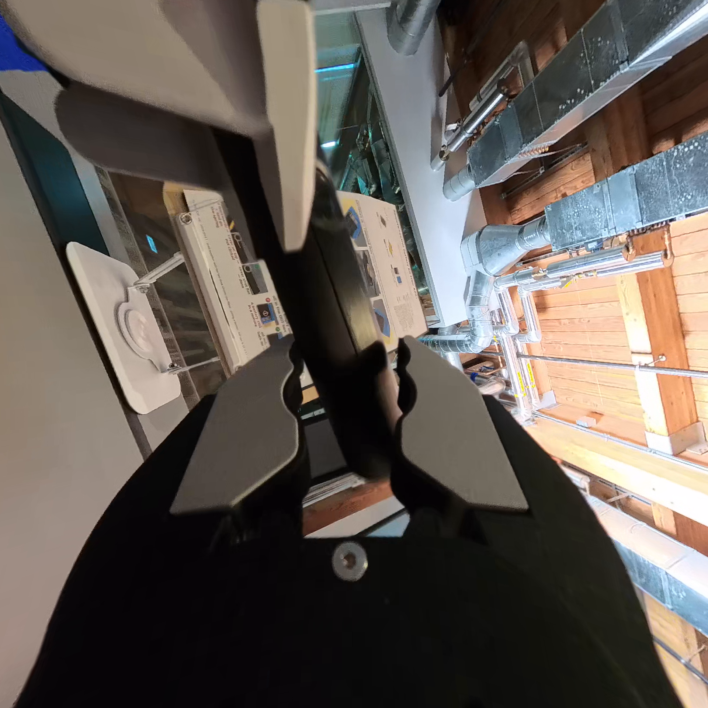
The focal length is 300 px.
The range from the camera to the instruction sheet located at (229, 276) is 0.387 m.
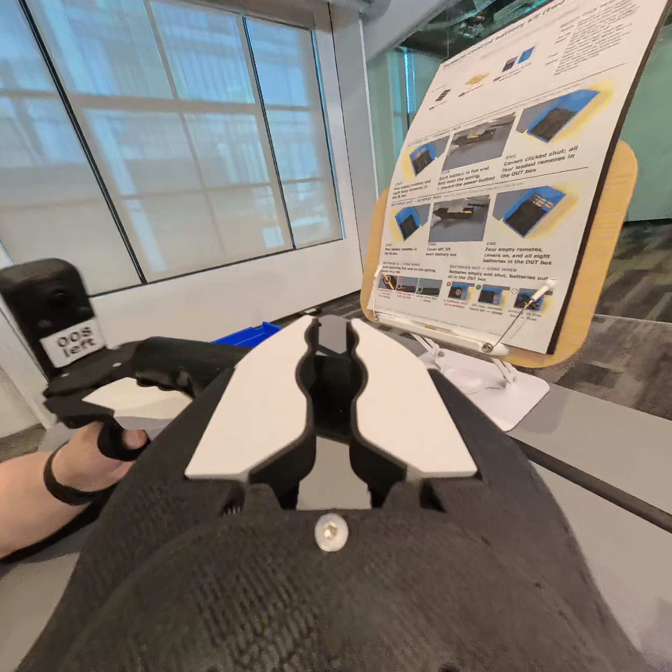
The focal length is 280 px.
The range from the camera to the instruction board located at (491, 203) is 0.346 m.
